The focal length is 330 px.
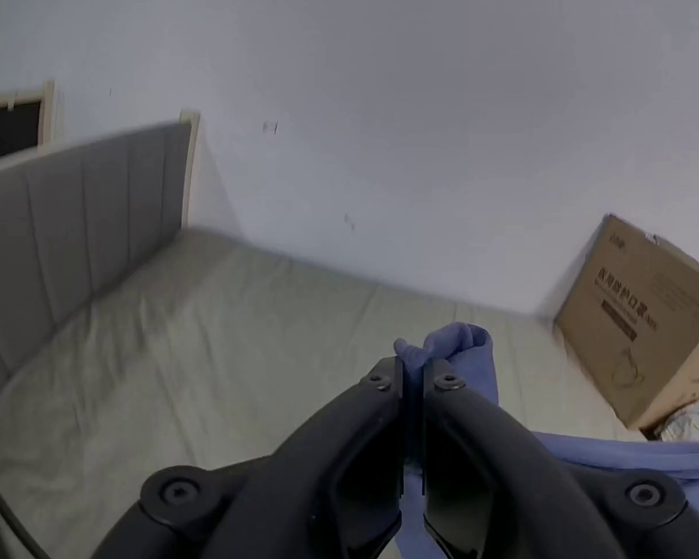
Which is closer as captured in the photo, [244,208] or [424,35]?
[424,35]

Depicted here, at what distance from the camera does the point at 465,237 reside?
1.03 m

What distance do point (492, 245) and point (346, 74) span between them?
2.424 ft

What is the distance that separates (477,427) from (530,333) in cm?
117.2

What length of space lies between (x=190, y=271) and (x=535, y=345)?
3.676 ft

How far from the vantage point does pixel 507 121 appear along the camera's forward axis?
2.729 feet

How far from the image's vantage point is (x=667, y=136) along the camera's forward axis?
71.6 cm

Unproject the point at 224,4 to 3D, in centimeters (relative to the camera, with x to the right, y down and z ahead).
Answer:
(-46.5, -84.7, 76.6)

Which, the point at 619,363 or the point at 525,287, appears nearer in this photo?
the point at 619,363

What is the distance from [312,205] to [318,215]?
0.127ft

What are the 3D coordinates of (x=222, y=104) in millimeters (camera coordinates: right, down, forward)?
(-448, -549, 937)

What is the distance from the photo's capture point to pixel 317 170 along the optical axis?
1002 millimetres

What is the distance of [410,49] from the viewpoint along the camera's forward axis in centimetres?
77.8

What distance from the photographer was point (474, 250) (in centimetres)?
105.5

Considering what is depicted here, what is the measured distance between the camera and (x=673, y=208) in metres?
0.84

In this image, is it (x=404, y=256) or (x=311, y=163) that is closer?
(x=311, y=163)

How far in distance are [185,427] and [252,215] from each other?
76.7 centimetres

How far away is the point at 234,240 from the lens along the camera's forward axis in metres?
1.12

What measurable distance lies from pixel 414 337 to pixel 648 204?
3.397 feet

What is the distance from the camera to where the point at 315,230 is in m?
1.10

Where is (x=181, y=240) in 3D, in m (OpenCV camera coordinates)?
(-0.567, -0.107, 1.017)
